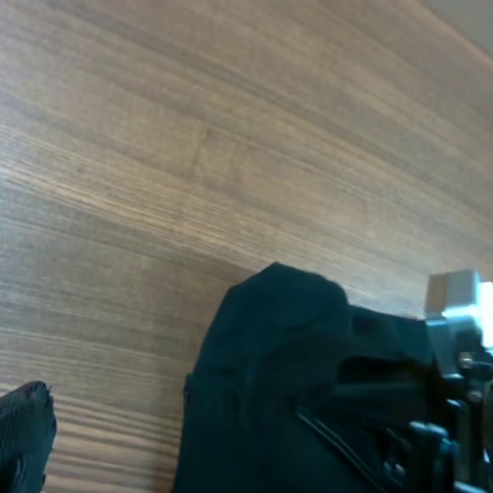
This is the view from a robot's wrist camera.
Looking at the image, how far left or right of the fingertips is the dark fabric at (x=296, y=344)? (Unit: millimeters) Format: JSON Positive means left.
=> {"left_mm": -18}
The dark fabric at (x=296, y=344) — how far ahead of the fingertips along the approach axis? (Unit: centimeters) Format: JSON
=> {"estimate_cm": 18.6}
